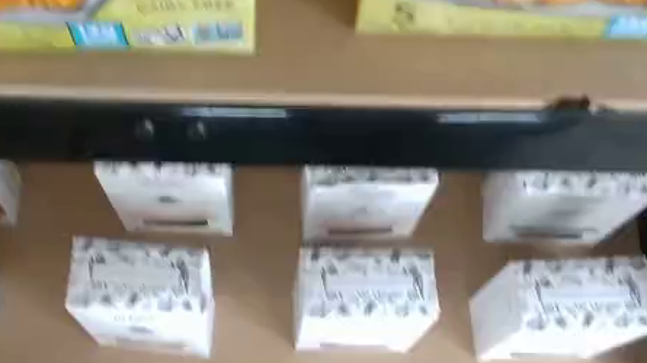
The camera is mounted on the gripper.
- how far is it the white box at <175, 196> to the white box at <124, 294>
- approximately 5.5 inches
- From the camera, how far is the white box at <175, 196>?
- approximately 34.5 inches
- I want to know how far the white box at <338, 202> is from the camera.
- approximately 34.2 inches
